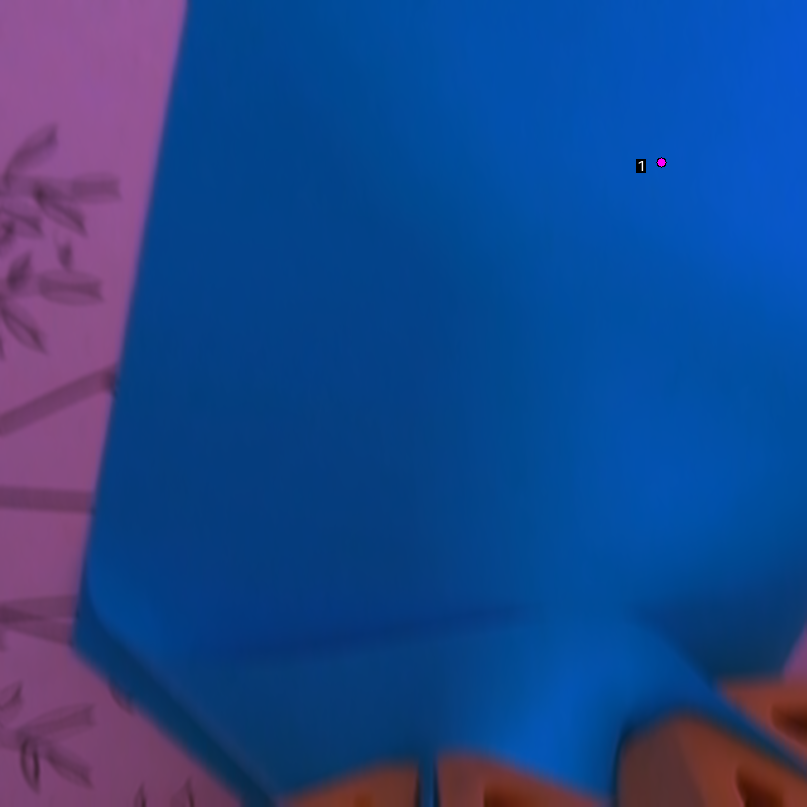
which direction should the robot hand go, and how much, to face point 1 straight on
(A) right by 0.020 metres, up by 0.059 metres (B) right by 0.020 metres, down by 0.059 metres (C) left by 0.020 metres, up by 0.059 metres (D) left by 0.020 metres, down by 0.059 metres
A
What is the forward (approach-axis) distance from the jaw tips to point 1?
0.017 metres.
